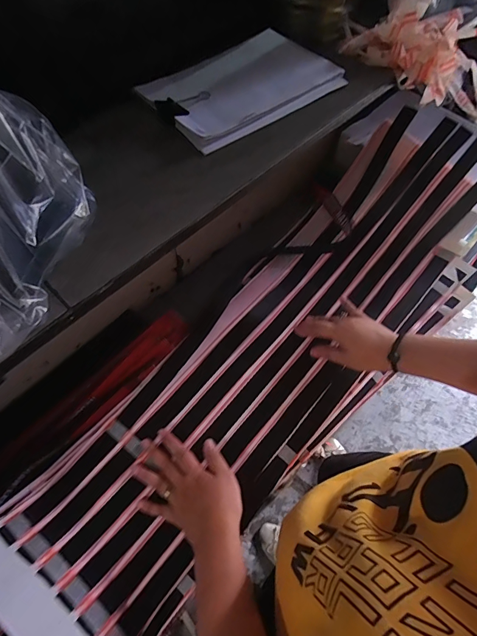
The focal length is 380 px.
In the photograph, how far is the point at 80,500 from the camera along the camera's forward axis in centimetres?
48.8

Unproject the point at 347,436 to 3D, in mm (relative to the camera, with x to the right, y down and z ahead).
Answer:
(373, 404, 1301)

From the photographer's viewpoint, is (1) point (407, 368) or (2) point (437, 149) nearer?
(1) point (407, 368)

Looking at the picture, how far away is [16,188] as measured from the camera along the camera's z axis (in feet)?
0.892

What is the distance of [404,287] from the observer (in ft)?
2.245

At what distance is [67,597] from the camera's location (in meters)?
0.423

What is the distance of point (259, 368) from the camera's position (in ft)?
1.908

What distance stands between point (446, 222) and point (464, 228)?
0.032 meters

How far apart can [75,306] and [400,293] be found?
0.568 m

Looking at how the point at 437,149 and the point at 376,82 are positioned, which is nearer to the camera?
the point at 376,82

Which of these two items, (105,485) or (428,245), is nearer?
(105,485)

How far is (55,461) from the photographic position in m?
0.519

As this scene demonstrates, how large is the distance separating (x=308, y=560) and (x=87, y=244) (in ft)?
1.082

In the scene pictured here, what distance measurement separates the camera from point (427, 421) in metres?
1.346

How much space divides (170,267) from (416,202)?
0.444m

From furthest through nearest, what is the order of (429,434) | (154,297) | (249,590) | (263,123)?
(429,434), (154,297), (263,123), (249,590)

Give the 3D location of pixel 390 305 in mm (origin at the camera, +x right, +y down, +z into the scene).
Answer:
(277, -23, 691)

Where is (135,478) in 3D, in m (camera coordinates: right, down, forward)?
(-0.138, 0.216, 0.511)

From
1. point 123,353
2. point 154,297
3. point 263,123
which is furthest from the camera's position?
point 154,297

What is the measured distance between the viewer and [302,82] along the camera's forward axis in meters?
0.463

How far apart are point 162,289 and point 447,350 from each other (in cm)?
43.3

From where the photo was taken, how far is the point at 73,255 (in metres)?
0.345

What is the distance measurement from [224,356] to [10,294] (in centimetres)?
35.7
